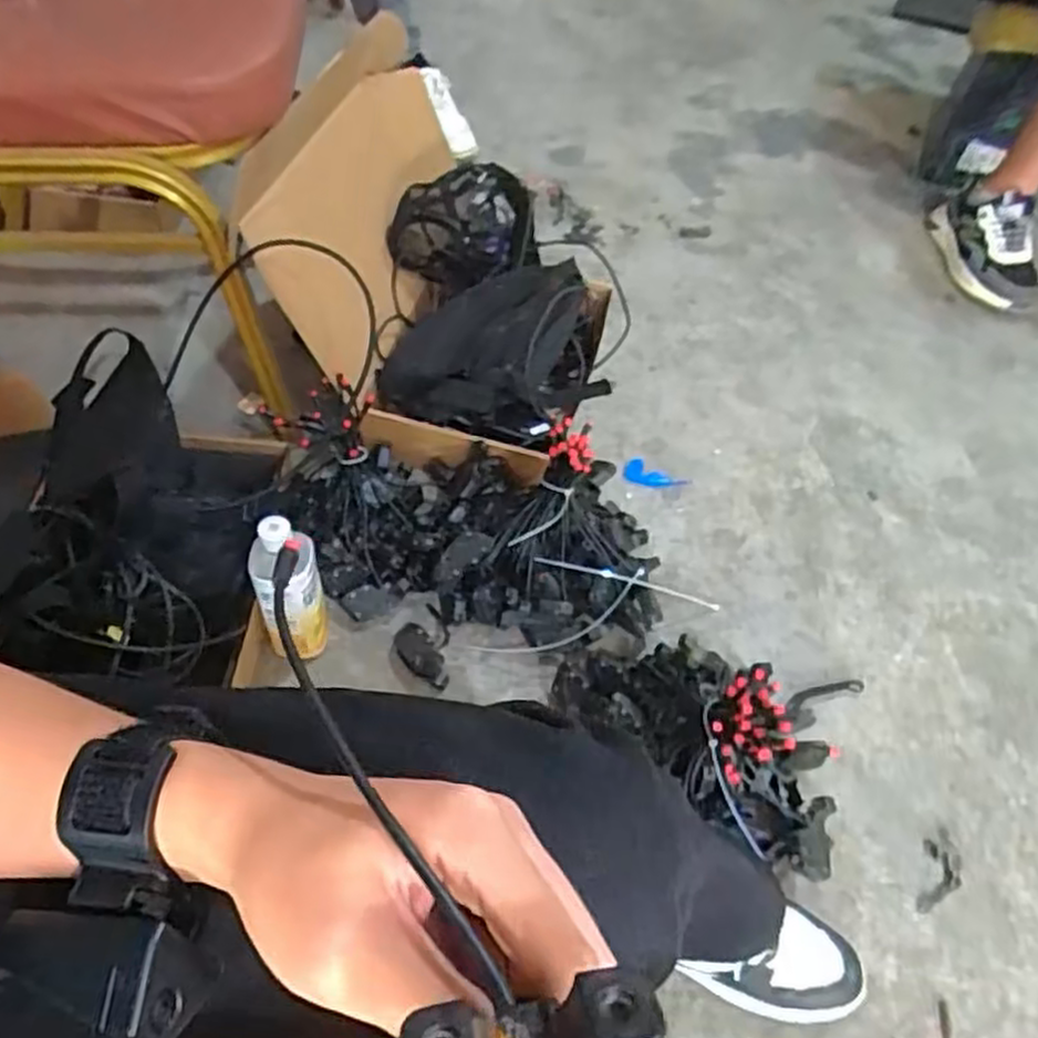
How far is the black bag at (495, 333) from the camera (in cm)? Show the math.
Opposite edges: (377, 386), (585, 386)
Physical span: about 26.3 cm
Apparent span = 585 - 377 = 208 px
Focal length: about 790 px
Distance from the camera = focal length * physical span / apparent span = 790 * 26.3 / 208 = 99.9 cm
